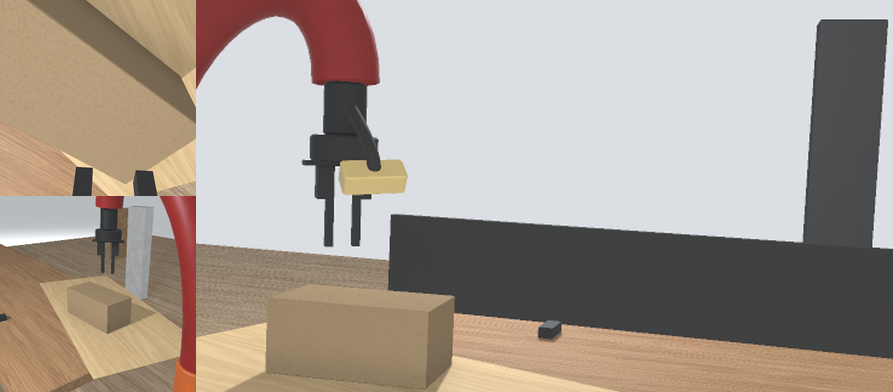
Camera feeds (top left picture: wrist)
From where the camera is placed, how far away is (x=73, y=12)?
0.169 metres

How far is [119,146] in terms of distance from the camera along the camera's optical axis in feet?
0.658

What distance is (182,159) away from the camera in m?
0.342

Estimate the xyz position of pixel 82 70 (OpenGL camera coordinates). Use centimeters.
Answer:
(-1.1, 1.9, -15.7)

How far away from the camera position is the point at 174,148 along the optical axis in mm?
199

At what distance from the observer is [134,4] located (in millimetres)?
215

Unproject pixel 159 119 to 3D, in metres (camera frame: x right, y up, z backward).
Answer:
(0.048, -0.017, -0.181)

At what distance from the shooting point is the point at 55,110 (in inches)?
7.06

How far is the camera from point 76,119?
0.184 metres

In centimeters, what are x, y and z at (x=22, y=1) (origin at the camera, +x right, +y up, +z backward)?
(-4.4, 5.6, -13.2)

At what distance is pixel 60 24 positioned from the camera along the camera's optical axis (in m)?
0.139

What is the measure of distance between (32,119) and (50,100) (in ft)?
0.087

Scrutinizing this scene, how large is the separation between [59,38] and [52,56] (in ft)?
0.046

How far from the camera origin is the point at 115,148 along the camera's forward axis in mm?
202

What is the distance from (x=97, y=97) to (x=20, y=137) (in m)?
0.204
